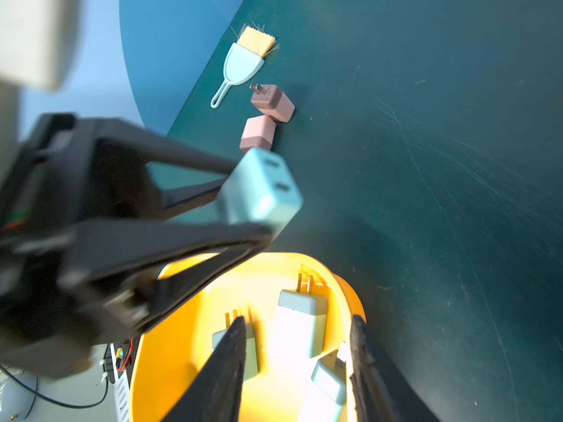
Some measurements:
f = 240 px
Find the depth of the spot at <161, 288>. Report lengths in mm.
117 mm

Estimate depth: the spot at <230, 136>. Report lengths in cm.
39.6 cm

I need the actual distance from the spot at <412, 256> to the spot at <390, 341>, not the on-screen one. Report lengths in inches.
2.6 in

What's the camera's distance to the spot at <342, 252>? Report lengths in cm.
22.9 cm

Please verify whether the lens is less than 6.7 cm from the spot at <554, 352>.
no

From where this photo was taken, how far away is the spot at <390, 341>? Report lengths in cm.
18.7 cm

